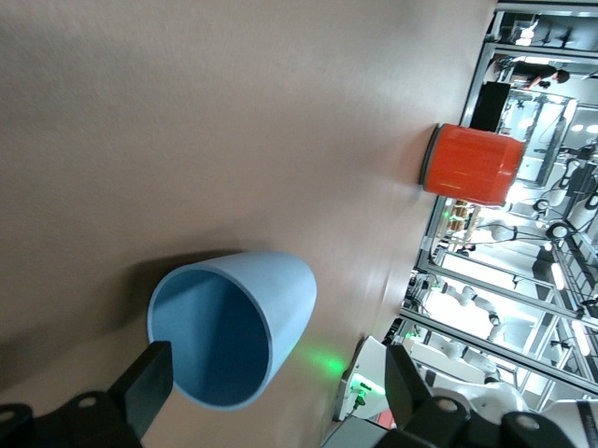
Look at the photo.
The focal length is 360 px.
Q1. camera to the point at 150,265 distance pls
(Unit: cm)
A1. Estimated at 19.1cm.

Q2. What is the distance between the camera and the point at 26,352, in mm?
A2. It's about 144mm away.

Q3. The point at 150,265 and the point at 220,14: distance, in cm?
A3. ~13.4cm

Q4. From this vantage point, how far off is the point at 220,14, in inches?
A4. About 7.2in from the camera.

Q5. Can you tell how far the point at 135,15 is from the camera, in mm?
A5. 143mm, roughly.

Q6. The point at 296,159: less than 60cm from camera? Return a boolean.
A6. true

